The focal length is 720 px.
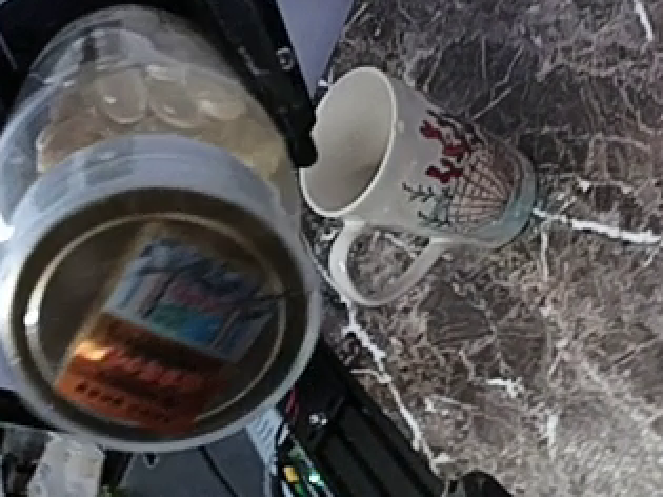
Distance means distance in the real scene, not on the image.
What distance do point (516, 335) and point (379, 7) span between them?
0.362 metres

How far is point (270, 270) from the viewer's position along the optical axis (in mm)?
81

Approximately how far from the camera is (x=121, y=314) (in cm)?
7.8

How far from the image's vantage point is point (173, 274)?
0.077 m

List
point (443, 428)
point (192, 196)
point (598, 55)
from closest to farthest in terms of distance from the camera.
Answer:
point (192, 196), point (598, 55), point (443, 428)

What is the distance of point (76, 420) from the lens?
8.3cm

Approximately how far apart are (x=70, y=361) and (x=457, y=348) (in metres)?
0.443

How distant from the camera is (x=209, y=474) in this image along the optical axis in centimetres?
72.7

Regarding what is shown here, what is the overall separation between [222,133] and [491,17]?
494mm

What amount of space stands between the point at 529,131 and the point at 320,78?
12.99 inches

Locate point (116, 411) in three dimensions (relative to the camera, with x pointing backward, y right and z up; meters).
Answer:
(-0.084, -0.025, -0.020)

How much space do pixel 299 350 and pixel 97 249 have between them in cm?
2.7

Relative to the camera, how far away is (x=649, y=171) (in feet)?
1.325

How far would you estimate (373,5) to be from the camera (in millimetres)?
679

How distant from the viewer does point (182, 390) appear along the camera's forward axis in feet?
0.275

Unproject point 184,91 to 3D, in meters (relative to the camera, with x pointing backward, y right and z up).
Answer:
(-0.100, -0.021, 0.023)

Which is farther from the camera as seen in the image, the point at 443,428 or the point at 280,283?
the point at 443,428

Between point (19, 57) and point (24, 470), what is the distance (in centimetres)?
124.7

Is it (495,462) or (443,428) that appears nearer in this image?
(495,462)

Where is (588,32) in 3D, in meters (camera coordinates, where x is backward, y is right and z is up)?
(-0.458, 0.179, 0.141)

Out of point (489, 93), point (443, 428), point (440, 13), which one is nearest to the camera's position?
point (443, 428)

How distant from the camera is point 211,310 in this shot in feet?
0.263

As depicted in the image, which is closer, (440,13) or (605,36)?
(605,36)
